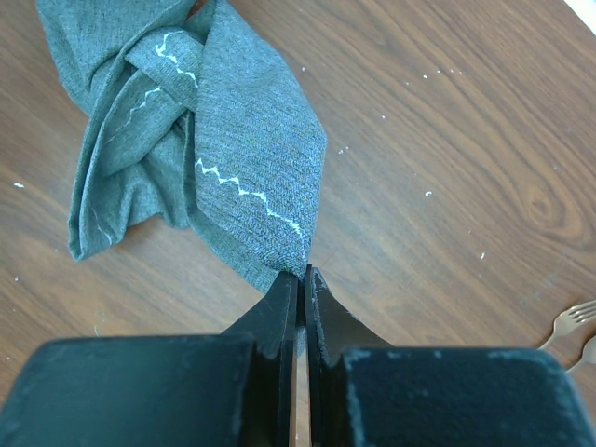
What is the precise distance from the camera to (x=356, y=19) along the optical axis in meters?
0.337

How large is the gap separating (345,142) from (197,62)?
148mm

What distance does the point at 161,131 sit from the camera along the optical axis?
0.963 ft

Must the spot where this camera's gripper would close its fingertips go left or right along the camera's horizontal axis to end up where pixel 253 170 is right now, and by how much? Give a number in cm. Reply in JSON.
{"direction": "left", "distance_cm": 2.1}

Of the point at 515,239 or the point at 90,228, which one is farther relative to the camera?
the point at 515,239

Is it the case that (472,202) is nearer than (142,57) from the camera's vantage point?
No

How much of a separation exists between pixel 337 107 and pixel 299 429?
32.8 centimetres

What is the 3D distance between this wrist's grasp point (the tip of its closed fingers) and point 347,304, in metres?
0.229

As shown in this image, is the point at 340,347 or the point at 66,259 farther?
the point at 66,259

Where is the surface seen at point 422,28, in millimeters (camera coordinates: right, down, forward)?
(110, -190, 342)

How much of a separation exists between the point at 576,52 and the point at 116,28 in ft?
1.367

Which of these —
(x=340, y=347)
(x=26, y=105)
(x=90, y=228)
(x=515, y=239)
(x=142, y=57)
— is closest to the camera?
(x=340, y=347)

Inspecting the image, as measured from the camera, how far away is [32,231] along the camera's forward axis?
33.8 centimetres

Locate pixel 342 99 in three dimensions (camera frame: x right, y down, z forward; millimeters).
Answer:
(35, -123, 344)

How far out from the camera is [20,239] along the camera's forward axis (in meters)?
0.338

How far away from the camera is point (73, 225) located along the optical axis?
0.301 m

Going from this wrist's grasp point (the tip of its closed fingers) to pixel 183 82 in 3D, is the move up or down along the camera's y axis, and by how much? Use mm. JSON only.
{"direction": "up", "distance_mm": 128}

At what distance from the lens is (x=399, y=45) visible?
34.2 cm

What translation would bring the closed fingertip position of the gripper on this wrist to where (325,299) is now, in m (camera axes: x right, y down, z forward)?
(0.007, 0.002, -0.044)

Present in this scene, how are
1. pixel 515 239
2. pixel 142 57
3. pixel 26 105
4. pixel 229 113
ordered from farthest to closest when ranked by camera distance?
pixel 515 239, pixel 26 105, pixel 142 57, pixel 229 113

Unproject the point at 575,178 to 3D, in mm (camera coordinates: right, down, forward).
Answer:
(274, -52, 368)

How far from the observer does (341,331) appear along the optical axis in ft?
0.270

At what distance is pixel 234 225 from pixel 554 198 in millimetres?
358

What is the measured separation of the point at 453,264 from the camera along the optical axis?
370 mm

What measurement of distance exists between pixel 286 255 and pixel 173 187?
217 mm

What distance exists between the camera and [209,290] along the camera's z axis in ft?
1.167

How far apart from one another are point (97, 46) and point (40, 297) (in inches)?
9.31
